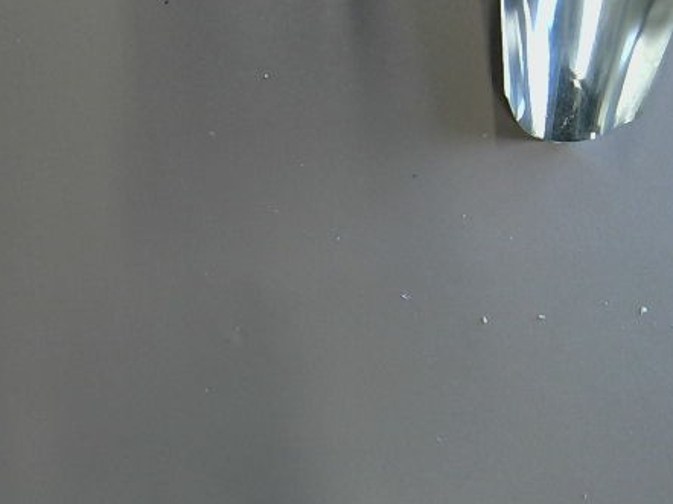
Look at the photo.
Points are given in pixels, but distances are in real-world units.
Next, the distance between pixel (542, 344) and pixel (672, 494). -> 9.6 cm.
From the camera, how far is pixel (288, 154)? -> 37.8 cm.
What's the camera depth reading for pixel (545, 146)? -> 38.2 cm.
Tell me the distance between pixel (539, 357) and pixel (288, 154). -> 16.8 cm.
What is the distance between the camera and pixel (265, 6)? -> 38.6 cm.
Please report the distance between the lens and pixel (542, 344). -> 37.2 cm.
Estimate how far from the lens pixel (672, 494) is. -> 36.7 cm.
